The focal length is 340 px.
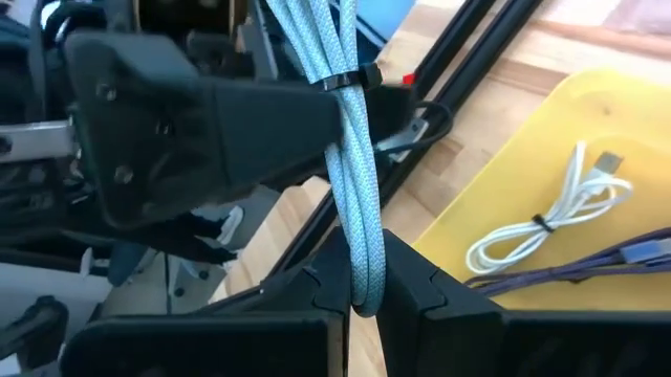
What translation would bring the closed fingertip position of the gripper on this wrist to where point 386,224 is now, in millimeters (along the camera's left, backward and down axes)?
(-47, -264, 20)

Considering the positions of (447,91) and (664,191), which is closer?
(664,191)

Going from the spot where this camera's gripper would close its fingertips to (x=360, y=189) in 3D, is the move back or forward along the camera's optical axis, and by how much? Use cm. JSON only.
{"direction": "back", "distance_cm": 2.3}

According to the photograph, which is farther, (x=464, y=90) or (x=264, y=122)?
(x=464, y=90)

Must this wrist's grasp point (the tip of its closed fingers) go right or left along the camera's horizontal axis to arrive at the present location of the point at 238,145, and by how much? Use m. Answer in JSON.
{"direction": "left", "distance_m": 0.038}

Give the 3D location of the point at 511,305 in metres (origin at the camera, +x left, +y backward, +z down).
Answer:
(-0.133, -0.253, 0.087)

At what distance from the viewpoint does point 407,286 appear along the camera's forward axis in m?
0.069

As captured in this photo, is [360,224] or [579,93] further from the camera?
[579,93]

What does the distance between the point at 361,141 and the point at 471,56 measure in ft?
1.031

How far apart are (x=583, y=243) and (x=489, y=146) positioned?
116 millimetres

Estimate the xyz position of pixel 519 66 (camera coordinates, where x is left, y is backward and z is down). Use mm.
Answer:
(-178, -323, -118)

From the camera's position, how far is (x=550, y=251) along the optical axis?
0.248 metres

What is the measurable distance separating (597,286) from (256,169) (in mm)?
241

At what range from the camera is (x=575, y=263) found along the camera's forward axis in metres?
0.230

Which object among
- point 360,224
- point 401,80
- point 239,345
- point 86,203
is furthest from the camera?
point 401,80

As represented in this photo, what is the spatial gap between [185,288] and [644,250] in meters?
2.766

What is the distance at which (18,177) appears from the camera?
104 millimetres

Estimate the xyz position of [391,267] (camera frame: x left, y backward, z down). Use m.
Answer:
(-0.013, -0.079, 0.018)

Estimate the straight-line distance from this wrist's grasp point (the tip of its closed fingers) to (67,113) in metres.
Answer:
0.106

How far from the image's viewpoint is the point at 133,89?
9.7 centimetres

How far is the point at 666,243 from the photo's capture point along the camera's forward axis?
0.656 ft

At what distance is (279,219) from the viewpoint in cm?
52.9

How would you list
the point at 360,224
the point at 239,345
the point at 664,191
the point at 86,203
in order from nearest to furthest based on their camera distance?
the point at 239,345
the point at 360,224
the point at 86,203
the point at 664,191

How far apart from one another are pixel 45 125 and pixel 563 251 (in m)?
0.296

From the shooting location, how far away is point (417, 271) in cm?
7.4

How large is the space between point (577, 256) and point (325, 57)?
0.792ft

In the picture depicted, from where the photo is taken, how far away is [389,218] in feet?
1.225
